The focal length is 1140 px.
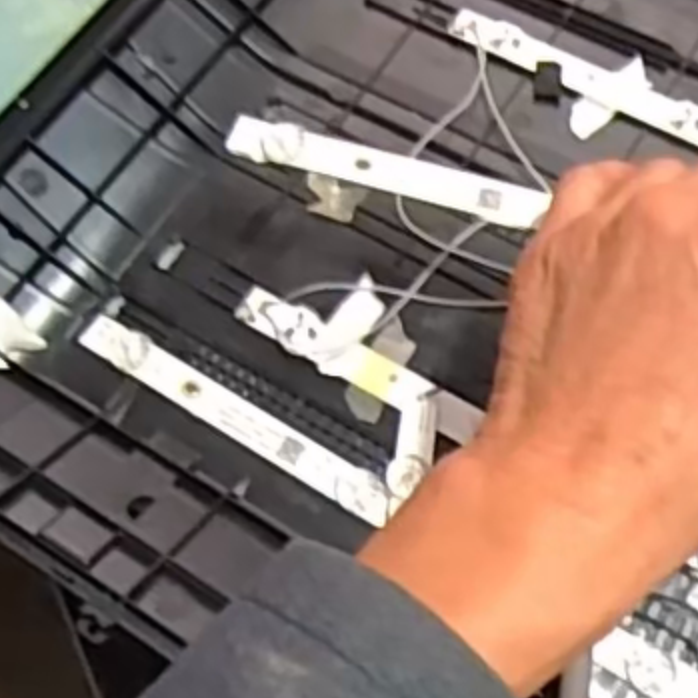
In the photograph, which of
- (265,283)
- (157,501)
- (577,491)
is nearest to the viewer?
(577,491)

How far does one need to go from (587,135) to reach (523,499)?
0.23 m

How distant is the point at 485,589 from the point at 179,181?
256mm

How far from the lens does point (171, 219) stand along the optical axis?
1.526 ft

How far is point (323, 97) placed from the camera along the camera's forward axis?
486mm

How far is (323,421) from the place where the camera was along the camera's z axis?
425 mm

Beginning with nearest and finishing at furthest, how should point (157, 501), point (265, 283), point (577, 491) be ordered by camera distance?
point (577, 491), point (157, 501), point (265, 283)

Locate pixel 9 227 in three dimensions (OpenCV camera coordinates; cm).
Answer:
(-13.3, -4.8, 44.3)

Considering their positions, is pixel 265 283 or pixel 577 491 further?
pixel 265 283

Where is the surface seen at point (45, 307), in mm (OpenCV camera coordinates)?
(-117, -17, 440)

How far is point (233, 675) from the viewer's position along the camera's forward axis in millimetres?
275

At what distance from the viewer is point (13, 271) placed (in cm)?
44.0

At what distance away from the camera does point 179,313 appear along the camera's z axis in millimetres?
449

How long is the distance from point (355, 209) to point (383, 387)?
0.08 meters

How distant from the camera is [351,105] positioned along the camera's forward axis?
0.48 m

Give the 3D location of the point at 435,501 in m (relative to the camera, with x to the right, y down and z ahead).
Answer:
(0.022, 0.038, 0.295)

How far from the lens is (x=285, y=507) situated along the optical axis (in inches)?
16.22

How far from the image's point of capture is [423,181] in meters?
0.39

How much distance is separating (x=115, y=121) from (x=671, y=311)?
0.27 m

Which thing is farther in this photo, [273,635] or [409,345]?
[409,345]

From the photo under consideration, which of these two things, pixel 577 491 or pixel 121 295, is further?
pixel 121 295

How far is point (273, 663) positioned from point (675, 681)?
16.8cm
